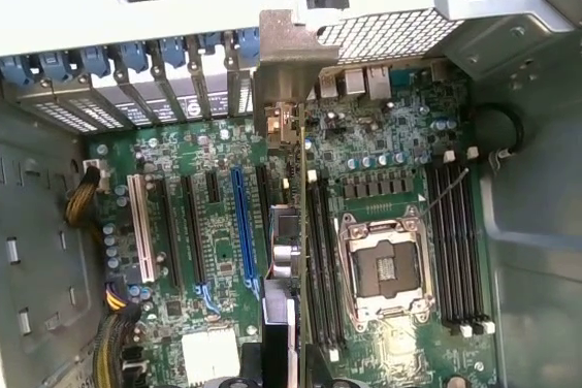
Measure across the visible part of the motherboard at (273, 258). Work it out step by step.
Real size ≈ 31.9 cm
Endpoints: (107, 276), (483, 237)
Apparent size = √((483 − 107)² + (276 − 237)²) = 378 px
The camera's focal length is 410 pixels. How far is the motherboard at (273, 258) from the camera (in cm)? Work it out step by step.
Depth = focal length × real size ÷ apparent size = 410 × 31.9 ÷ 378 = 34.6 cm
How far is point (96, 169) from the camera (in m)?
0.282
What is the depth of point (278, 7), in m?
0.184
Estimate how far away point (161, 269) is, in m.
0.334
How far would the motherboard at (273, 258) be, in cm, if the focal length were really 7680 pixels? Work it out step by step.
Depth = focal length × real size ÷ apparent size = 7680 × 31.9 ÷ 378 = 648.1 cm
